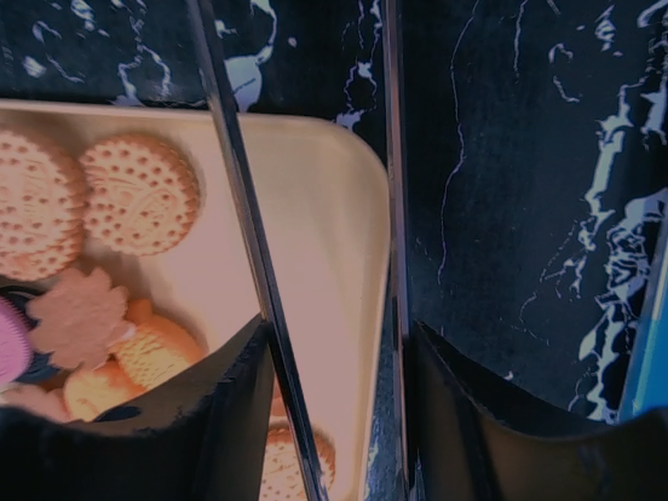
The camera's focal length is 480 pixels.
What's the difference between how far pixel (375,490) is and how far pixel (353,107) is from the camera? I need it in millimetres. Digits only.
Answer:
72
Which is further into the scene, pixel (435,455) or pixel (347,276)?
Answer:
pixel (347,276)
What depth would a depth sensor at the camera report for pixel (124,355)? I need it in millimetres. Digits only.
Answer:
209
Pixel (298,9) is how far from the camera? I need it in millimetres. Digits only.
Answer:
173
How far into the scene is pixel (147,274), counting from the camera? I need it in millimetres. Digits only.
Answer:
208
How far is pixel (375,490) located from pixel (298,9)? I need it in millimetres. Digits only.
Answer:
237
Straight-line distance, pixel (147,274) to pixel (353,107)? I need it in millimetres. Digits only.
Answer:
113
